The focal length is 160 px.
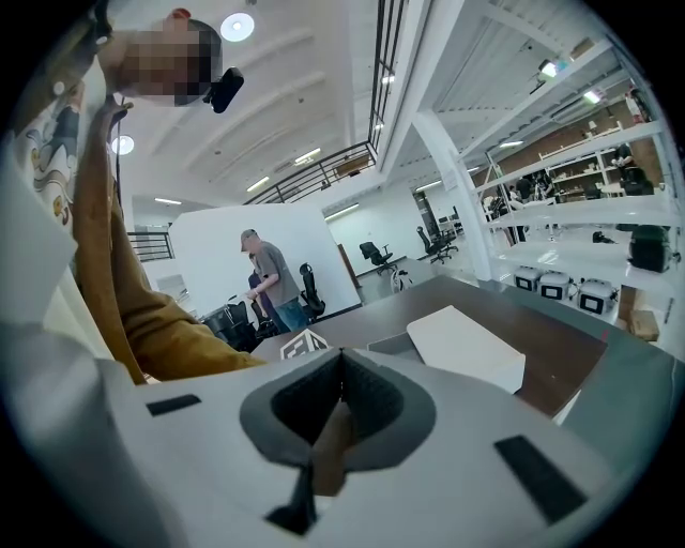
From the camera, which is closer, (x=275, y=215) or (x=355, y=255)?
(x=275, y=215)

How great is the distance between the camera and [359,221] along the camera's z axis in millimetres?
5156

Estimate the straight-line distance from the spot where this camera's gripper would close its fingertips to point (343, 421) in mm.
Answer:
317

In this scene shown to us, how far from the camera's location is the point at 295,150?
19.807 ft

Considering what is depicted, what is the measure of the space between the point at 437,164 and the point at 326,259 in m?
2.205

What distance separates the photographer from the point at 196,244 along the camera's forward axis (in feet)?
9.030

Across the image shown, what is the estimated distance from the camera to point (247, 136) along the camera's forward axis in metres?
4.207

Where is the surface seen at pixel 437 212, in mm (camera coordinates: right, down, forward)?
(3819, -2348, 5730)

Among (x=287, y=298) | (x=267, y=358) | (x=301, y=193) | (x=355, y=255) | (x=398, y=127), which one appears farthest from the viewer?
(x=355, y=255)

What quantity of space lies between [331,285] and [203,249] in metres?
2.769

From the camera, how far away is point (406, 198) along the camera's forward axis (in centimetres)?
498.1

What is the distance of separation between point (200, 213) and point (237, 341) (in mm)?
2747

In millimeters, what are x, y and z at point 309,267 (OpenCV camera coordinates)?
(-530, -66, 2644)

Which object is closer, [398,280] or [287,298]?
[287,298]

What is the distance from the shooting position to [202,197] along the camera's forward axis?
476.4cm

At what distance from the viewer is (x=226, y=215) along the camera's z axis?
2.651m

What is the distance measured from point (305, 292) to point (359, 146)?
4.259m

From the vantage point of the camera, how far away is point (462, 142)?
119.82 inches

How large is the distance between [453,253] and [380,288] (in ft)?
8.739

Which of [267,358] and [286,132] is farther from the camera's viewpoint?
[286,132]

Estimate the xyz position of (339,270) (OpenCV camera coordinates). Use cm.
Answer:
(-3.6, -1.4, 283.8)

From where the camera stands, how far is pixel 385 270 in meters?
5.147

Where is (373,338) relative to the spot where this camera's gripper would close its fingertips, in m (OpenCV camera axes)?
(0.120, 0.194, 0.451)

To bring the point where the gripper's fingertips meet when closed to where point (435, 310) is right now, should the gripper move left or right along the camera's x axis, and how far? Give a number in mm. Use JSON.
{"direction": "right", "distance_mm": 352}

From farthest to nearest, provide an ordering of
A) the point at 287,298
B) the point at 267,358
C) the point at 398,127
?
the point at 398,127
the point at 287,298
the point at 267,358

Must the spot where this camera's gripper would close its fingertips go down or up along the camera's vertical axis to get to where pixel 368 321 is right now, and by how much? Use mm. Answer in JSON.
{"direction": "down", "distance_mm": 175}

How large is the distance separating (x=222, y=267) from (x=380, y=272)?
13.626 ft
